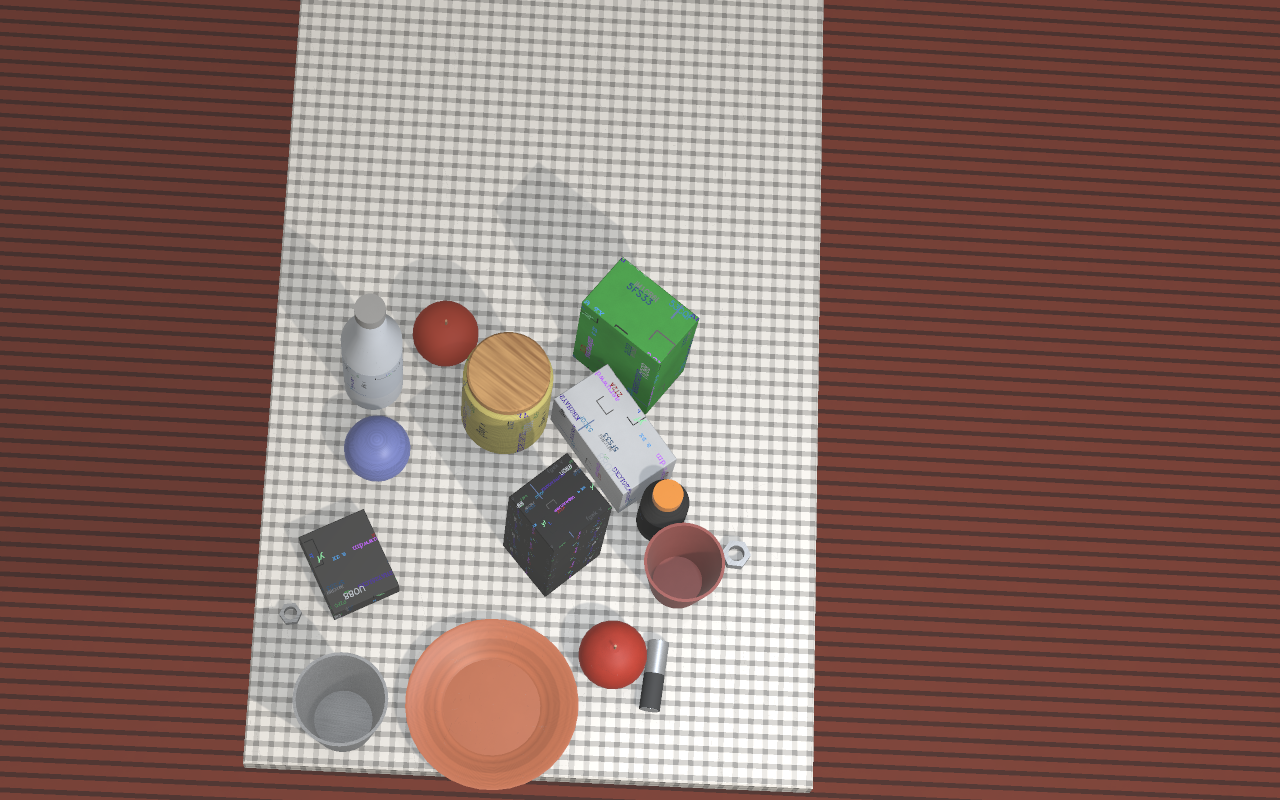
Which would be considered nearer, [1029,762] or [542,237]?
[542,237]

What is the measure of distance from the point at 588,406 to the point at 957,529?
927 millimetres

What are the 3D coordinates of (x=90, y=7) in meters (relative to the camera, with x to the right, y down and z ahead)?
(-0.731, -0.522, 3.652)

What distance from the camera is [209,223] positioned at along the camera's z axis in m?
3.576

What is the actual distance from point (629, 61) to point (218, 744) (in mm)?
1034

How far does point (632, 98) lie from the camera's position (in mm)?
2926

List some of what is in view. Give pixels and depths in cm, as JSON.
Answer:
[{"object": "cup", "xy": [683, 564], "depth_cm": 277.5}]

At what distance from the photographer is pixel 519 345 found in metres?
2.682

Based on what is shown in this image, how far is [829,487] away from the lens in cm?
353.5

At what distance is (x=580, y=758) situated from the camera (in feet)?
8.902

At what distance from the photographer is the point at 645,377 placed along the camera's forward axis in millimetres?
2723

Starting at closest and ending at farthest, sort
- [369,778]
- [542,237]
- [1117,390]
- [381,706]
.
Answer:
[381,706]
[542,237]
[369,778]
[1117,390]

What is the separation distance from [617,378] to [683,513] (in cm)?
15.4

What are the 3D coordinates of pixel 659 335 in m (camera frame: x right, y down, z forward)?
(0.019, -0.063, 2.668)

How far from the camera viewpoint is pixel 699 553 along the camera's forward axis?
108.31 inches

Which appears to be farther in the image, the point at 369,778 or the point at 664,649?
the point at 369,778

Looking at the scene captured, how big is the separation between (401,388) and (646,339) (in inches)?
11.40

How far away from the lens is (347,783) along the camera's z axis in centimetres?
337.6
